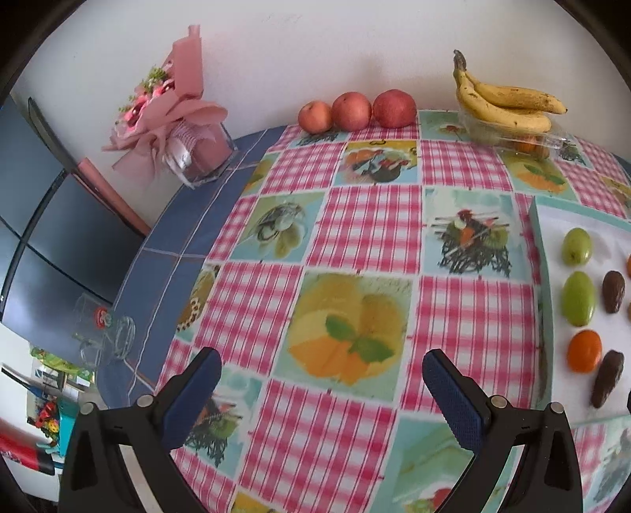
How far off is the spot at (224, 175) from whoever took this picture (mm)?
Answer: 447 millimeters
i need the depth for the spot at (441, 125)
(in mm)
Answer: 316 millimeters
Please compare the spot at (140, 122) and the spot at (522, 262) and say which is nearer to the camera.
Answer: the spot at (522, 262)
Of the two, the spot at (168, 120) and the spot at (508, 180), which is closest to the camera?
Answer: the spot at (508, 180)
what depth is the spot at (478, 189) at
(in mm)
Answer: 226 millimeters
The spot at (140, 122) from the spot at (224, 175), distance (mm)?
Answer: 222 millimeters
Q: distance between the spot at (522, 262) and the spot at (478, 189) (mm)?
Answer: 102 millimeters
